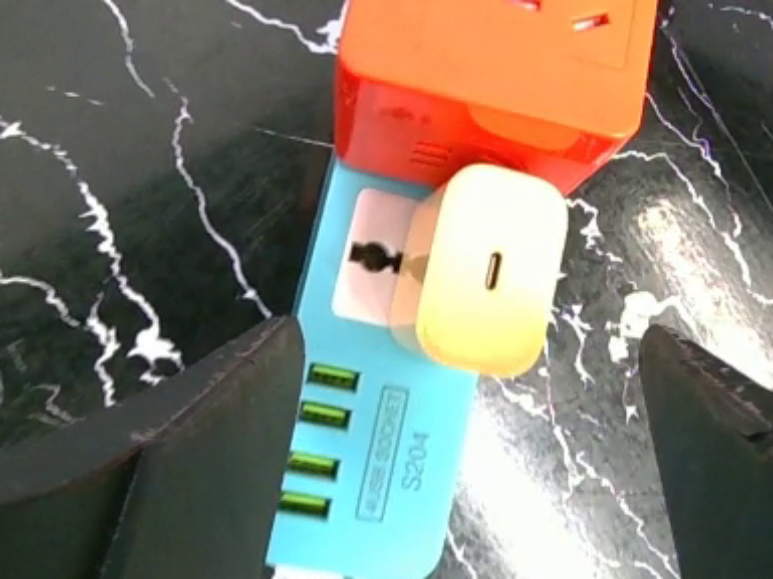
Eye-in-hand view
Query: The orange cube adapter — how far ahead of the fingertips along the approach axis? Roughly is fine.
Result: 2 inches
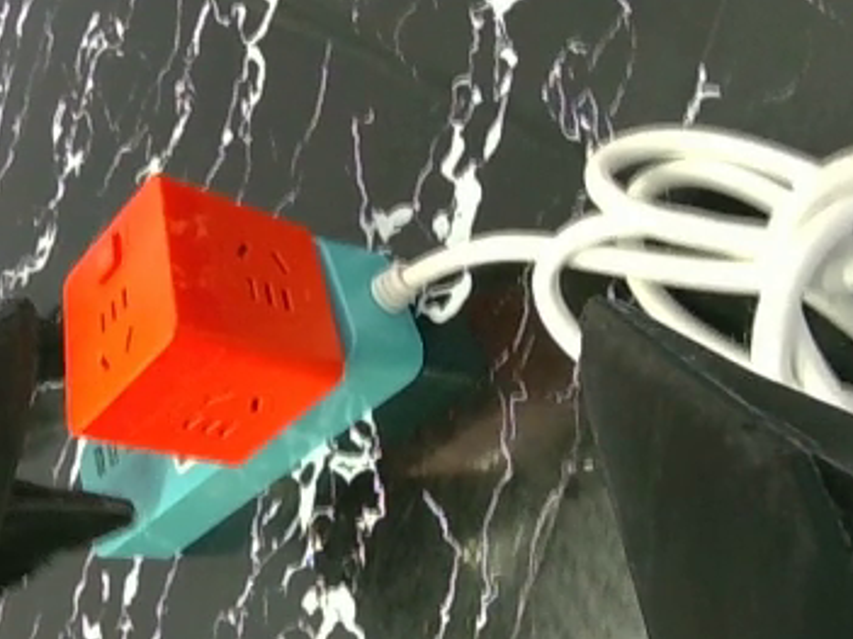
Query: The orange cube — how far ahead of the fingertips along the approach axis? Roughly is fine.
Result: 2 inches
